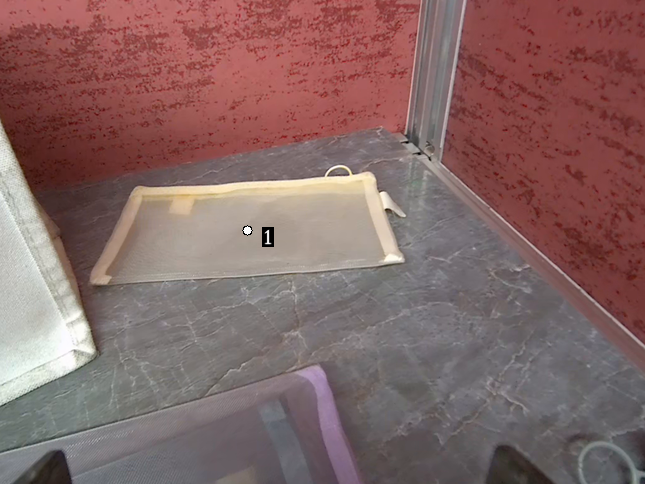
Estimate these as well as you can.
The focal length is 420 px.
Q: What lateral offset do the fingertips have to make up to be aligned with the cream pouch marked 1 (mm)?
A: Maybe 20 millimeters left.
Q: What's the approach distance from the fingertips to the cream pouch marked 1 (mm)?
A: It's 251 millimeters.
